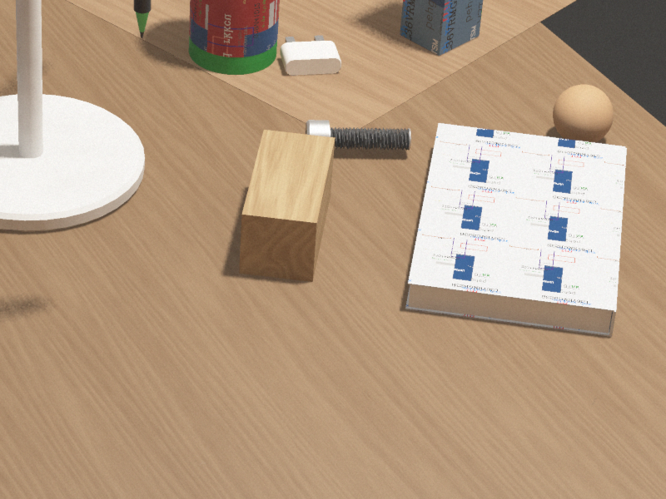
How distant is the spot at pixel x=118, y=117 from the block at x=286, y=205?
~0.19 meters
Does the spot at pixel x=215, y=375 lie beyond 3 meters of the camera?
nope
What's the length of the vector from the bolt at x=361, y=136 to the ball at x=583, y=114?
~0.16 meters
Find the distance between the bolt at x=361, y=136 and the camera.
~1.61 meters
